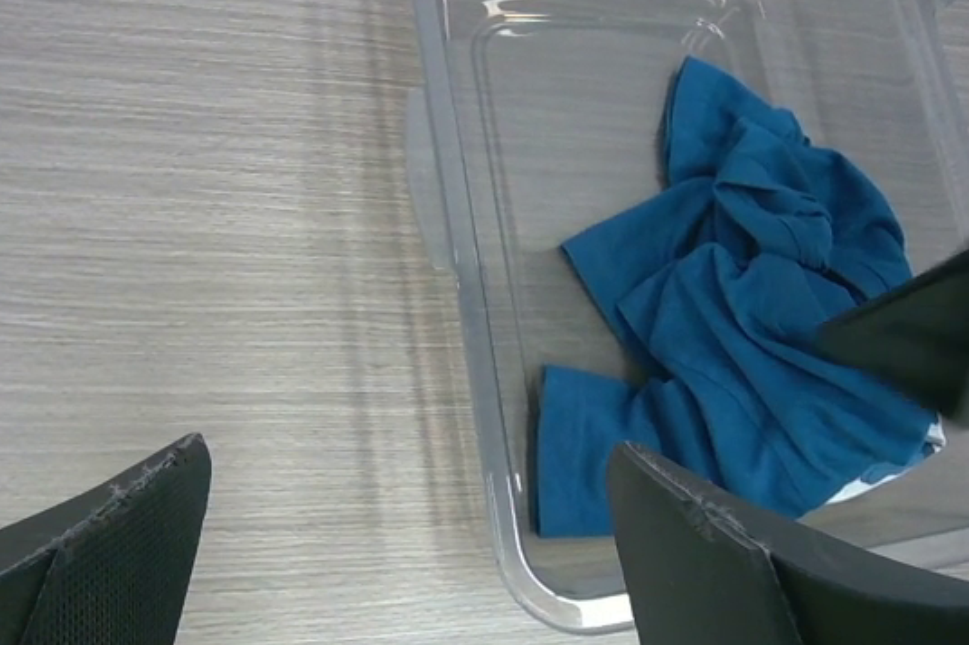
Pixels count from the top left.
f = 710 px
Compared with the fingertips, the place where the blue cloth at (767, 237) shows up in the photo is higher.
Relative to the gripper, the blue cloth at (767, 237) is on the right.
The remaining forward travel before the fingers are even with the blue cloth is 8.3 inches.
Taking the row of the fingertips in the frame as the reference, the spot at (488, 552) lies below it.
